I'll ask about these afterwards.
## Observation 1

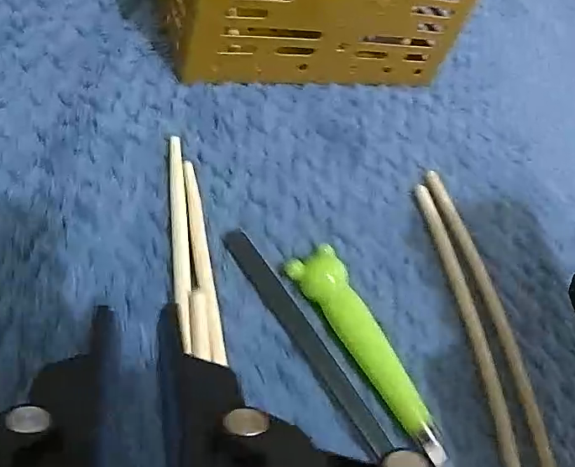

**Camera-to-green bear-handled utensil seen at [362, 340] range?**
7.4 in

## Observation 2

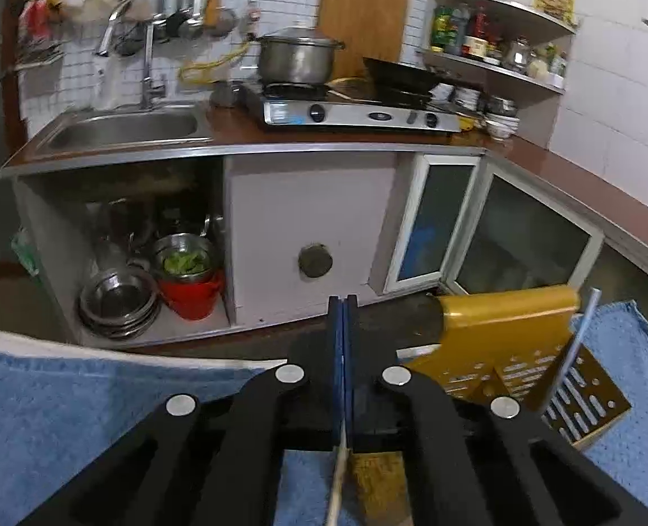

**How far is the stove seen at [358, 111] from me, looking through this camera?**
36.2 in

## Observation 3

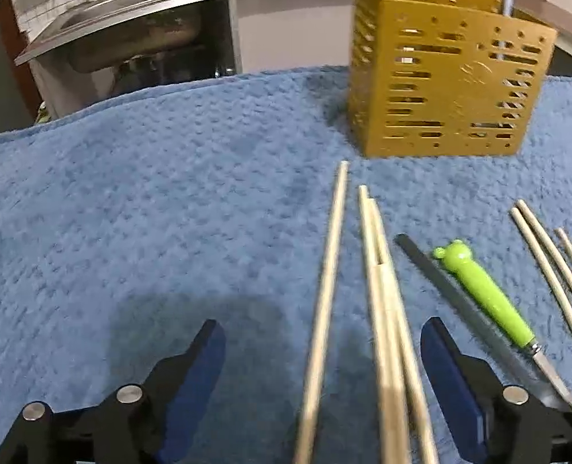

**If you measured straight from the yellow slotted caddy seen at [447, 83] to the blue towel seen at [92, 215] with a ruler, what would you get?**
11.1 in

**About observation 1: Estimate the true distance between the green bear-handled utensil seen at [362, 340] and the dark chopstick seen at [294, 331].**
1.0 in

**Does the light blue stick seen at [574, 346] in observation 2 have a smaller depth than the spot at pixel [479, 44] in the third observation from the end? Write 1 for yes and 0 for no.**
1

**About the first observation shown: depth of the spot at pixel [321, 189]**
8.9 in

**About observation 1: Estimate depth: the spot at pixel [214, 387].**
3.4 in

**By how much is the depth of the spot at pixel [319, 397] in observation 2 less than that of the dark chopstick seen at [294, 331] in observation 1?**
4.4 in

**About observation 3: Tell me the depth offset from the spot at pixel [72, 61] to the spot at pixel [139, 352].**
-24.7 in

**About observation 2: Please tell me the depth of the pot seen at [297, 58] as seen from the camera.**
34.1 in

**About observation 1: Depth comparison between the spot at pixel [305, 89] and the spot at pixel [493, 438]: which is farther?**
the spot at pixel [305, 89]

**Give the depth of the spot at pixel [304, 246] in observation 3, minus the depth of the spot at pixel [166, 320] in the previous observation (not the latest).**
-34.3 in

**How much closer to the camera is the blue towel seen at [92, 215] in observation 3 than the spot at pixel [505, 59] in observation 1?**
4.0 in

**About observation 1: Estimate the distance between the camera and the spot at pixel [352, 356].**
7.6 in

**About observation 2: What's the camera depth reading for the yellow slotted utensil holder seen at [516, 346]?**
7.0 in

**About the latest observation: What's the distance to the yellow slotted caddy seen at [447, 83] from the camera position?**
8.7 in

